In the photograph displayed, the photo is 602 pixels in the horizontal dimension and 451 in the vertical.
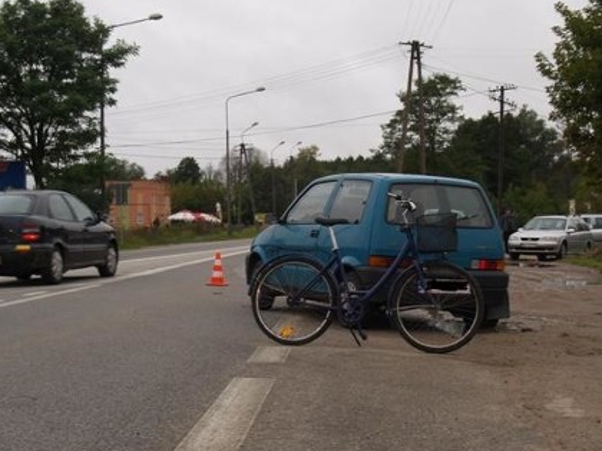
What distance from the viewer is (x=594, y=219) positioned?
1375 inches

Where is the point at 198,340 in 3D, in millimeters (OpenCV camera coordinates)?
(-987, 1103, 8845)

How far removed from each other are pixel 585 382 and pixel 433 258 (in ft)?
6.19

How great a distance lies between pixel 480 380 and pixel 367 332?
8.90 feet

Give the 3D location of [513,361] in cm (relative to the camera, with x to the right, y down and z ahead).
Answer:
(185, 119, 811)

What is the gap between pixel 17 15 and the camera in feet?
111

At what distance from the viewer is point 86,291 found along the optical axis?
14.2m

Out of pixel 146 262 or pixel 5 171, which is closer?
pixel 146 262

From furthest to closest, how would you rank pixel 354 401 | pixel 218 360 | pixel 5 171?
pixel 5 171 → pixel 218 360 → pixel 354 401

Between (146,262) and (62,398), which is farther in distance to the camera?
(146,262)

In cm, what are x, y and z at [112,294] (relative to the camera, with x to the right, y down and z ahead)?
(-283, 103, 1374)

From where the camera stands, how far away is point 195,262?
24749mm

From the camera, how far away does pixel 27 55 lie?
111 ft

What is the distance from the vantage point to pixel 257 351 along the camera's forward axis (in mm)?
8202

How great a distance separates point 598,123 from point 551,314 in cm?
975

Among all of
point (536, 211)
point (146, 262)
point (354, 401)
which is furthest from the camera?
point (536, 211)

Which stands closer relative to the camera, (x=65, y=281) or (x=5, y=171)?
(x=65, y=281)

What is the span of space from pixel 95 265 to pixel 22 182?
17.3 meters

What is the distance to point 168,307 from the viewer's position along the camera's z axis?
11.9 m

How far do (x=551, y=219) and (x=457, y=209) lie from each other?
75.0ft

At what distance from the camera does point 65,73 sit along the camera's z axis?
112ft

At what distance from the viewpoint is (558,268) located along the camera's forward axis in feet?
83.2

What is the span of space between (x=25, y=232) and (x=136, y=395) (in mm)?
9101
